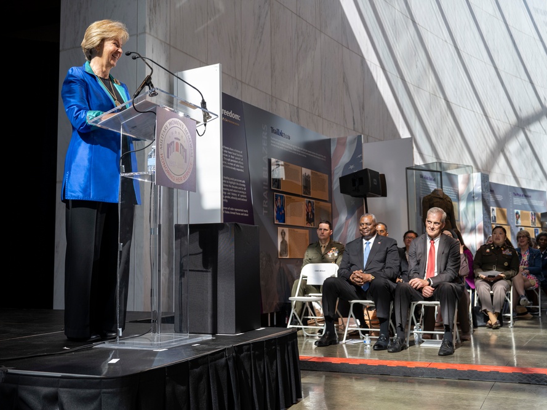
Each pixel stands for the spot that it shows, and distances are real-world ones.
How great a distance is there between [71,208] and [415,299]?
3473 millimetres

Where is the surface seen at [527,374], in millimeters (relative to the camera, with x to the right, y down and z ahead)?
(1674, 1121, 3865)

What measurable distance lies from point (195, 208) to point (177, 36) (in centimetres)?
194

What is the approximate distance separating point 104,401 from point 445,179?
24.5 ft

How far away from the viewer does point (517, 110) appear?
1717cm

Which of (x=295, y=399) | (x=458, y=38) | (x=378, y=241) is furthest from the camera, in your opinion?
(x=458, y=38)

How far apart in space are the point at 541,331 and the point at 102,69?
18.6 feet

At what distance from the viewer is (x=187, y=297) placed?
109 inches

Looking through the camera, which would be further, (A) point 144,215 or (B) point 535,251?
(B) point 535,251

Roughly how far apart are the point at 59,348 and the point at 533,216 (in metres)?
14.6

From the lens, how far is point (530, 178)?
17.3 meters

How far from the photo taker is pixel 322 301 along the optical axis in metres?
5.51

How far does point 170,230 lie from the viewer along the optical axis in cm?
257

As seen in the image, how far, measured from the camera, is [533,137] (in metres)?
17.7

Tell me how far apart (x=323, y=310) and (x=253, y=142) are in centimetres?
218

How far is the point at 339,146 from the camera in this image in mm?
8524

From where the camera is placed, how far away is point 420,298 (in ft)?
17.1

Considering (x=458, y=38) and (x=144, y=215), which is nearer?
(x=144, y=215)

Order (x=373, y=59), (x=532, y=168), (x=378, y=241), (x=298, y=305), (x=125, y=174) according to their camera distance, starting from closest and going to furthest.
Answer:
1. (x=125, y=174)
2. (x=378, y=241)
3. (x=298, y=305)
4. (x=373, y=59)
5. (x=532, y=168)

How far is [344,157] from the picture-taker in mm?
8485

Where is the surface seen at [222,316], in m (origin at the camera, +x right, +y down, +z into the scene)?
(-0.26, 0.57, 2.97)

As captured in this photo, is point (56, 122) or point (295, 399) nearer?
point (295, 399)

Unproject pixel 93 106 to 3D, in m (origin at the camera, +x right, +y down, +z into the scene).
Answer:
(-0.84, -0.46, 2.70)
